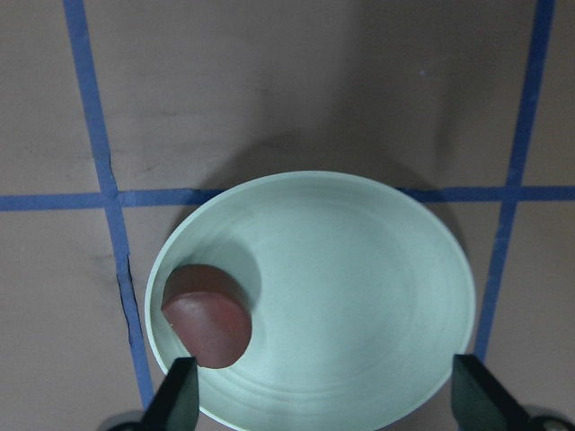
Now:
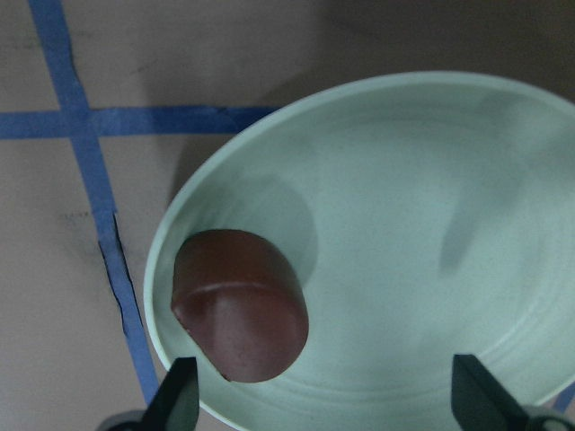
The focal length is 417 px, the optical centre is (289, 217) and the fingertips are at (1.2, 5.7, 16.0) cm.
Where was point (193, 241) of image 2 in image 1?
[177, 271]
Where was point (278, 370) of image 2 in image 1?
[233, 358]
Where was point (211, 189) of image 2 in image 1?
[189, 237]
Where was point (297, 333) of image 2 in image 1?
[244, 329]
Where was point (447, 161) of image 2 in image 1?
[338, 220]
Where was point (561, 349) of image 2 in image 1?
[442, 351]
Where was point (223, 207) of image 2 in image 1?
[197, 250]
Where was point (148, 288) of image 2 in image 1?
[148, 300]
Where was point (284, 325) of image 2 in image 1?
[234, 322]
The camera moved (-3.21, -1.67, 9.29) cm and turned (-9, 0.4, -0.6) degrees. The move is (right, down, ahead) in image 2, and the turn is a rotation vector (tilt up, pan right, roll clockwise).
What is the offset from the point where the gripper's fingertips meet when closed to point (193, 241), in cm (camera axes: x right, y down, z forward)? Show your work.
In image 1: (177, 271)
Lens distortion: small
Without the rotation = (177, 271) rotated by (9, -0.4, 0.6) degrees = (175, 204)
Parallax in y = 204 - 241 = -37 px
Pixels from centre = 204 - 217 = -13 px
Depth = (focal length * move down - pixels from centre * move ahead) / parallax = (417 * (-1.67) - (-13) * 9.29) / (-37) = (-696.39 - (-120.77)) / (-37) = -575.62 / (-37) = 15.6 cm
Right of the camera = (x - centre x) * depth / focal length = (193 - 289) * 15.6 / 417 = -3.6 cm
Down from the camera = (y - centre y) * depth / focal length = (241 - 217) * 15.6 / 417 = 0.9 cm
Offset = (right, down, depth) - fingertips = (-3.6, 0.9, 15.6) - (1.2, 5.7, 16.0) = (-4.8, -4.8, -0.4) cm
Would closing now pinch that exact spot? no
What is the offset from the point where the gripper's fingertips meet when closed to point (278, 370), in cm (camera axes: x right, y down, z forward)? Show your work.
In image 1: (233, 358)
Lens distortion: small
Without the rotation = (233, 358) rotated by (9, -0.4, 0.6) degrees = (231, 288)
Parallax in y = 288 - 370 = -82 px
Pixels from centre = 288 - 217 = 71 px
Depth = (focal length * move down - pixels from centre * move ahead) / parallax = (417 * (-1.67) - 71 * 9.29) / (-82) = (-696.39 - 659.59) / (-82) = -1355.98 / (-82) = 16.5 cm
Right of the camera = (x - centre x) * depth / focal length = (278 - 289) * 16.5 / 417 = -0.4 cm
Down from the camera = (y - centre y) * depth / focal length = (370 - 217) * 16.5 / 417 = 6.1 cm
Offset = (right, down, depth) - fingertips = (-0.4, 6.1, 16.5) - (1.2, 5.7, 16.0) = (-1.6, 0.4, 0.5) cm
Would closing now pinch that exact spot? maybe
